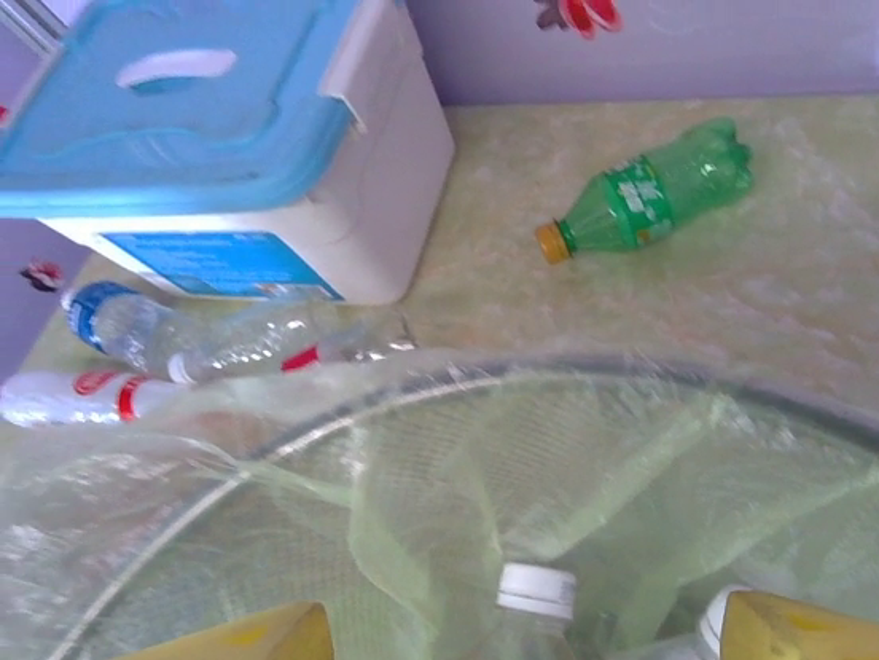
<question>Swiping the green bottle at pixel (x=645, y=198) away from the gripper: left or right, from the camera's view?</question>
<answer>right</answer>
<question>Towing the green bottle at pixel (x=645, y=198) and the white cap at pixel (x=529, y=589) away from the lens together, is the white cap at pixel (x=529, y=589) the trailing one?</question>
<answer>yes</answer>
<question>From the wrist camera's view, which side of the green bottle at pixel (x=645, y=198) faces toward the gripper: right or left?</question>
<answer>left</answer>
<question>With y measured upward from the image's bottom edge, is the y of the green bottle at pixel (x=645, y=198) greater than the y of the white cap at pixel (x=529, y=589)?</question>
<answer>yes</answer>
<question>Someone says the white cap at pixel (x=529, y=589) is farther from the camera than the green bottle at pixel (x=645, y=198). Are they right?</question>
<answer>no</answer>
